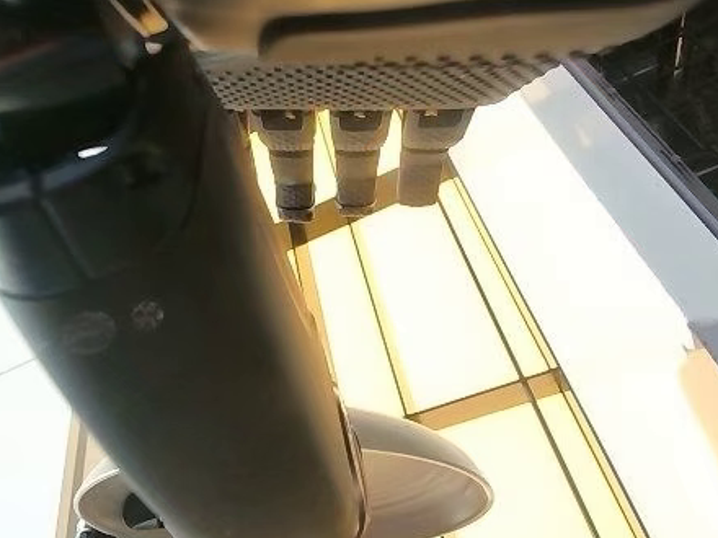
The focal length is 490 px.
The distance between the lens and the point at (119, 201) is 4.8 cm.
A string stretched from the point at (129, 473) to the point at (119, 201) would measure 4.1 cm.
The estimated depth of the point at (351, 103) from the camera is 10.2 cm.
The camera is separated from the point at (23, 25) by 4.3 cm.
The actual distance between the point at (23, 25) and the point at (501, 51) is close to 5.6 cm.
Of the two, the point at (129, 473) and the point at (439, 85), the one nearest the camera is the point at (129, 473).
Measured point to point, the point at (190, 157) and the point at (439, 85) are 5.1 cm apart.
